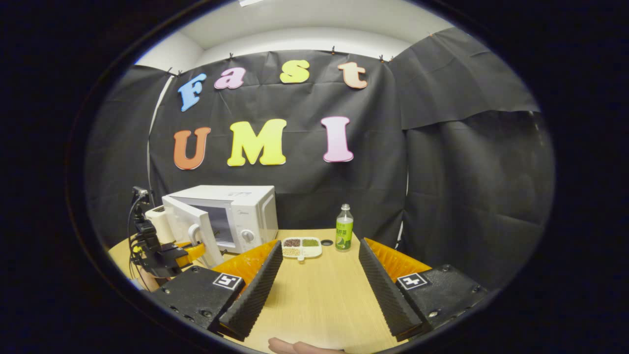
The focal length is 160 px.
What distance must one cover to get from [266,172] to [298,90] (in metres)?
0.555

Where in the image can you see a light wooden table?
(319, 300)

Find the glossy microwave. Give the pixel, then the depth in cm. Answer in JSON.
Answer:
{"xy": [241, 211], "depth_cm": 42.2}

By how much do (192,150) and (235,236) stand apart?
715 mm

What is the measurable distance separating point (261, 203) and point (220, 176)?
1.502 feet

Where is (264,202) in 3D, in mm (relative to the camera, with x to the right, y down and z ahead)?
(-183, 93, 532)

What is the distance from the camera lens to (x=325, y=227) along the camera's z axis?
0.804 metres

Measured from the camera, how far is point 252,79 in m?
0.727

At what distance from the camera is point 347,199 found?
31.51 inches

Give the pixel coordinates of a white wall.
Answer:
[304,41]

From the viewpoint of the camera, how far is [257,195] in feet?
1.728

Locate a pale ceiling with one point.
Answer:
[314,14]

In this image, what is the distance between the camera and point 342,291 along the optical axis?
315mm

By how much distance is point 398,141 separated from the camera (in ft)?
2.476

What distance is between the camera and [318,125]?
2.526 feet

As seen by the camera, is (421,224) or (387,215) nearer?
(421,224)

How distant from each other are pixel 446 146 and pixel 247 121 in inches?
39.58

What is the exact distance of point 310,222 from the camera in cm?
79.5

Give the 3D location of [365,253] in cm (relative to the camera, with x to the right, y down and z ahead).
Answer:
(4.5, 7.6, 12.2)
